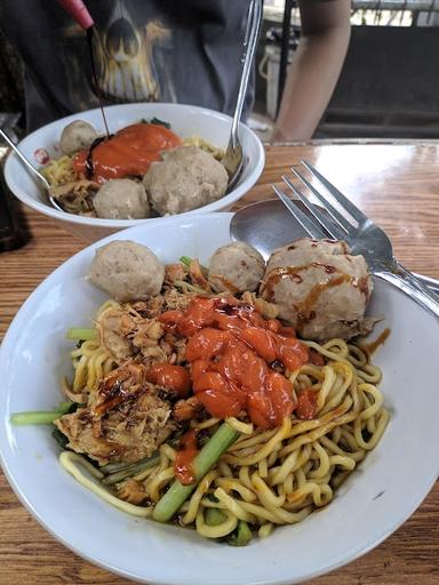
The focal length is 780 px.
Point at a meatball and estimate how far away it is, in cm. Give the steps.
Location: (318, 288)
Endpoints: (270, 256), (364, 318)
Span in the image = sqrt((364 - 270)^2 + (318 - 256)^2) = 113 px
Physical span: about 5.2 cm
Distance from the camera = focal length * physical span / span in the image = 780 * 5.2 / 113 = 35.9 cm
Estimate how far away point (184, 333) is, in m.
0.362
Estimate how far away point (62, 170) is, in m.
0.514
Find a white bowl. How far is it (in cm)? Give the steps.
Location: (117, 121)
Endpoints: (7, 178), (258, 139)
Span in the image = sqrt((258 - 7)^2 + (178 - 139)^2) = 254 px
Physical span: about 17.7 cm
Distance from the camera = focal length * physical span / span in the image = 780 * 17.7 / 254 = 54.4 cm
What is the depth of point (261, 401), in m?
0.340
